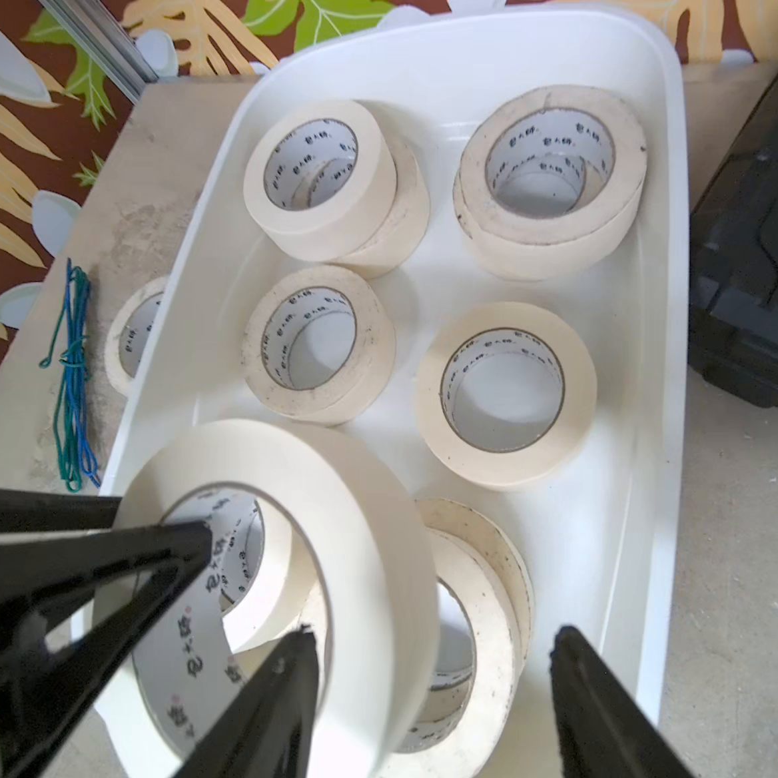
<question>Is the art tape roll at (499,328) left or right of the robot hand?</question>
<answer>right</answer>
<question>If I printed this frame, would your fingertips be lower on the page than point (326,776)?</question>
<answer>no</answer>
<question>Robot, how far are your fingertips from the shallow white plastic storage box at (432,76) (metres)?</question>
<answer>about 0.393 metres</answer>
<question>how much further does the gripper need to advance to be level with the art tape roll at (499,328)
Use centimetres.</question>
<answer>about 23.0 centimetres</answer>
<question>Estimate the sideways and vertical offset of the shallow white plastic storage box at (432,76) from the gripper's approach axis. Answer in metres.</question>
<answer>right 0.001 metres, then up 0.143 metres</answer>
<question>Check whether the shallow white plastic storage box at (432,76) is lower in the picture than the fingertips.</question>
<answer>no</answer>
